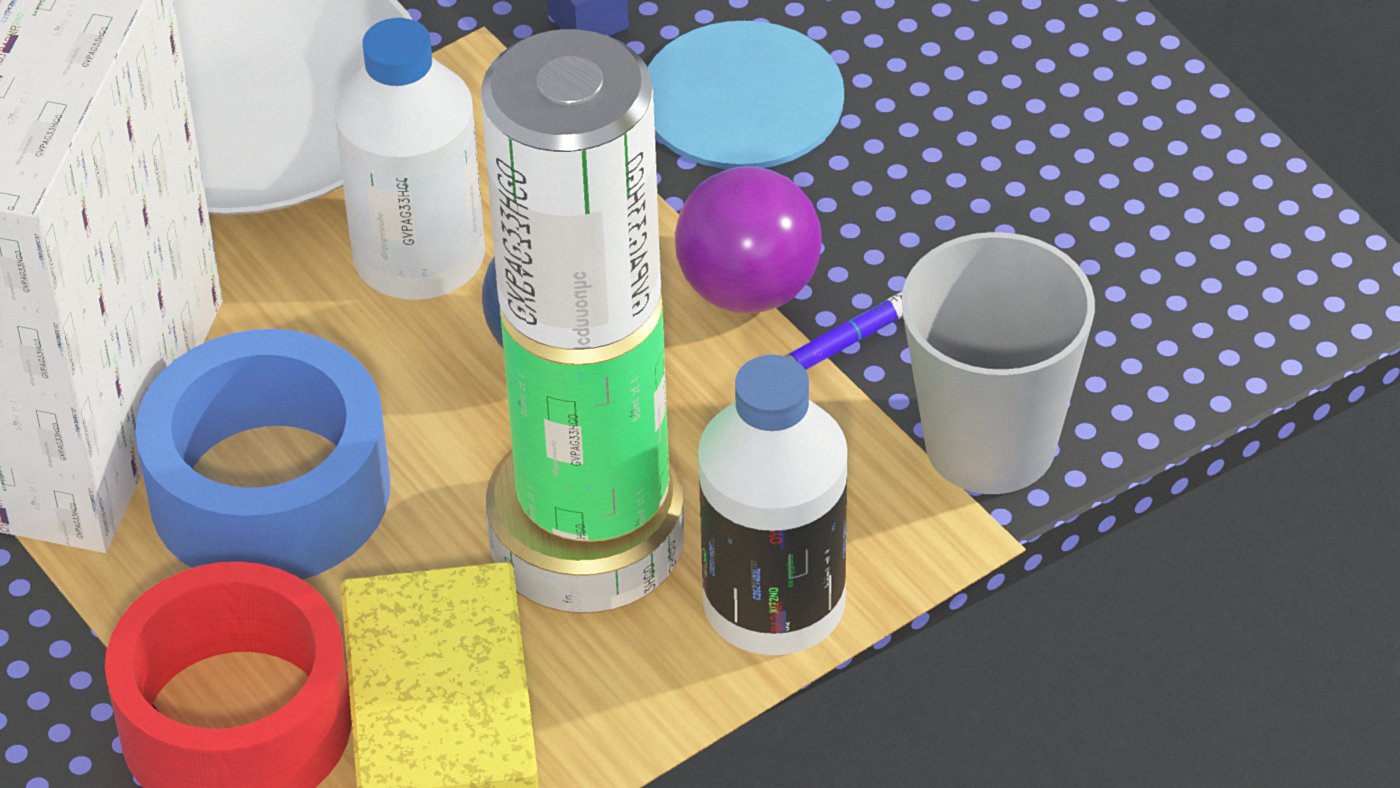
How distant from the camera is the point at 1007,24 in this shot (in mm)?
1957

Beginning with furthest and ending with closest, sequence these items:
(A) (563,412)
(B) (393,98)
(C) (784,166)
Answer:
(C) (784,166)
(B) (393,98)
(A) (563,412)

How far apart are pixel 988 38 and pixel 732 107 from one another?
0.440 feet

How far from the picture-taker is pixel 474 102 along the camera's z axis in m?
1.928

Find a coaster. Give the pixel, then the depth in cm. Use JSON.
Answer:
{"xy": [744, 94], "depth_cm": 192.3}

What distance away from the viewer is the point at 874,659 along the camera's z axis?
8.055ft

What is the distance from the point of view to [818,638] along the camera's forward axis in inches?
67.17

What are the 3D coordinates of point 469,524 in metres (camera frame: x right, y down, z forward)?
(-0.101, 0.057, 1.755)

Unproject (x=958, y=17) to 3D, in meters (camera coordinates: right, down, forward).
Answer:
(0.127, -0.184, 1.961)

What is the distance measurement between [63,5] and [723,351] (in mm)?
345

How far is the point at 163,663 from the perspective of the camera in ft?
5.548

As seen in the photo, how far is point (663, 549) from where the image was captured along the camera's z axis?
171.1cm

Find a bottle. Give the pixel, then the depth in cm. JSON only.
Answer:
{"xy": [409, 167], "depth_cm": 177.9}

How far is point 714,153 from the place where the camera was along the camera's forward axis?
1.897 m

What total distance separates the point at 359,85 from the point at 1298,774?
877 mm

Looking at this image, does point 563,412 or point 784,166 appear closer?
point 563,412

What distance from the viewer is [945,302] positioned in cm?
174.9

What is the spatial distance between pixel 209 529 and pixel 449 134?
0.689 ft

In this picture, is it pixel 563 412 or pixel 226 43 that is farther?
pixel 226 43
